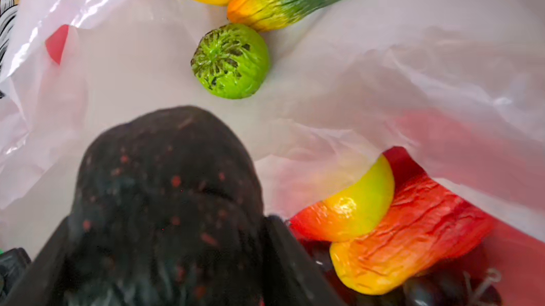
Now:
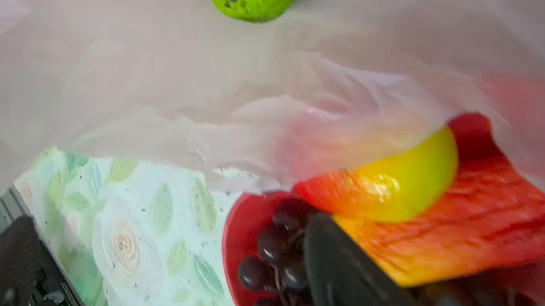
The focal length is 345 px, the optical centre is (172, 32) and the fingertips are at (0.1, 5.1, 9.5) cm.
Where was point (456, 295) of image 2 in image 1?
[425, 286]
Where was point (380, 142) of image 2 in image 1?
[339, 178]
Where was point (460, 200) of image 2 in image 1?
[407, 208]
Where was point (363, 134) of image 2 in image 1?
[327, 174]
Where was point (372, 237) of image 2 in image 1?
[358, 254]
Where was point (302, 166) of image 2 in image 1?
[290, 206]
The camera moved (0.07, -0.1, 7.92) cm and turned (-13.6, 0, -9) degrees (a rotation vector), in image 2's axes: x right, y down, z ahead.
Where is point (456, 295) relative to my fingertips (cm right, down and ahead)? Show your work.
In image 1: (425, 286)
Lens distortion: small
Corrected for the turn = (425, 286) rotated by (13.6, 0, 9) degrees = (359, 207)
Shift in x = 359 - 456 = -97 px
Pixels from centre = 359 - 172 = 187 px
Depth = (focal length * move right - pixels from centre * move ahead) / shift = (345 * 0.07 - 187 * 7.92) / (-97) = (24.15 - 1481.04) / (-97) = -1456.89 / (-97) = 15.0 cm
Right of the camera ~ 12.4 cm
Down from the camera ~ 10.7 cm
Offset = (right, down, depth) - fingertips = (12.4, 10.7, 15.0) - (0.1, 5.1, 9.5) = (12.3, 5.6, 5.5) cm
Would closing now pinch that exact spot? no
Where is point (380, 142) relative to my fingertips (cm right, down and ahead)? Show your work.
In image 1: (339, 178)
Lens distortion: small
Corrected for the turn = (339, 178) rotated by (13.6, 0, 9) degrees = (310, 111)
Shift in x = 310 - 380 = -70 px
Pixels from centre = 310 - 172 = 138 px
Depth = (focal length * move right - pixels from centre * move ahead) / shift = (345 * 0.07 - 138 * 7.92) / (-70) = (24.15 - 1092.96) / (-70) = -1068.81 / (-70) = 15.3 cm
Right of the camera ~ 9.2 cm
Down from the camera ~ 4.5 cm
Offset = (right, down, depth) - fingertips = (9.2, 4.5, 15.3) - (0.1, 5.1, 9.5) = (9.1, -0.6, 5.8) cm
Would closing now pinch that exact spot? no
